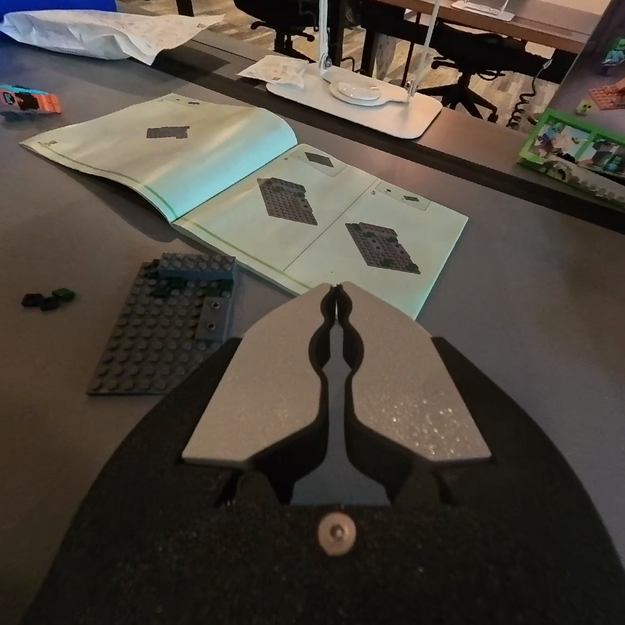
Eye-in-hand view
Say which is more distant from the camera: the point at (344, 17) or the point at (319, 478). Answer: I think the point at (344, 17).
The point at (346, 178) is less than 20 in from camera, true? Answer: Yes
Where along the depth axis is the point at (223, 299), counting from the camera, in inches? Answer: It's about 8.5 in away.
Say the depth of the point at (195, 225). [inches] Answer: The camera is 10.3 in from the point at (195, 225).
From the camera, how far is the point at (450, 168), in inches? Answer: It's roughly 14.1 in from the lens.
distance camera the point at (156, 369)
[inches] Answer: 7.5 in from the camera.
